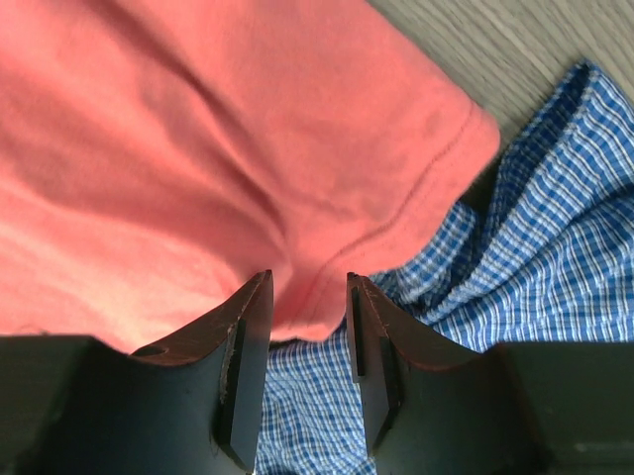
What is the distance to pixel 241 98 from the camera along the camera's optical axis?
0.443 feet

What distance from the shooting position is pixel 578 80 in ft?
0.522

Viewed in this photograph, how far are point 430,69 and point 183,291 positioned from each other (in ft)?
0.454

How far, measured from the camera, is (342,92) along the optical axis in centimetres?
13.8

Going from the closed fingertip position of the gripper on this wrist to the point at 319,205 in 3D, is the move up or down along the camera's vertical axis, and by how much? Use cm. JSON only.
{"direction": "up", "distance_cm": 3.1}

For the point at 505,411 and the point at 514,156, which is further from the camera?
the point at 514,156

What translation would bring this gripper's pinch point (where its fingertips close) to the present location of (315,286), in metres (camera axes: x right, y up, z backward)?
(0.001, -0.005, -0.028)

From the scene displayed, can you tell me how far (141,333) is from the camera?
191mm

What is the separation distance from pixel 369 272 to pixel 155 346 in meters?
0.109

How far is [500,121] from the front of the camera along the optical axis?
0.556ft

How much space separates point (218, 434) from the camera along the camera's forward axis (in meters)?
0.069

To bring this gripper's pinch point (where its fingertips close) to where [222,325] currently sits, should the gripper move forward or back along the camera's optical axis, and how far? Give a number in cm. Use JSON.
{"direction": "back", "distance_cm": 5.8}

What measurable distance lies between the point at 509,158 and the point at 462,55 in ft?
0.180

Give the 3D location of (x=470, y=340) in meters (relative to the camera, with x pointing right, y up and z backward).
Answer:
(0.072, -0.050, -0.184)

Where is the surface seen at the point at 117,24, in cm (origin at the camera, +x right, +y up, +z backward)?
(-6.2, 6.6, -11.8)

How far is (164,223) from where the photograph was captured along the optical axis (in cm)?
15.8

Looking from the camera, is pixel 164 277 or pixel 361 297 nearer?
pixel 361 297

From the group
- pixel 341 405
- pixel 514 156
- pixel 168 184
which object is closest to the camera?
pixel 168 184

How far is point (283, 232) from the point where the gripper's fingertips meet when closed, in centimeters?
2.9

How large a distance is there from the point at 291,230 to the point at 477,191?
0.307 feet

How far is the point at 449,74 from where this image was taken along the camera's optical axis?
6.06 inches

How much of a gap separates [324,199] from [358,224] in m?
0.017

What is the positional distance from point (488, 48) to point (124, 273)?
175 mm

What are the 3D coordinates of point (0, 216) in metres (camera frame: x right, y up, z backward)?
(-0.123, 0.008, -0.148)

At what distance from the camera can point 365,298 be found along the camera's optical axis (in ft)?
0.371

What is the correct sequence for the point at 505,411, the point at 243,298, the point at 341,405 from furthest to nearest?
1. the point at 341,405
2. the point at 243,298
3. the point at 505,411
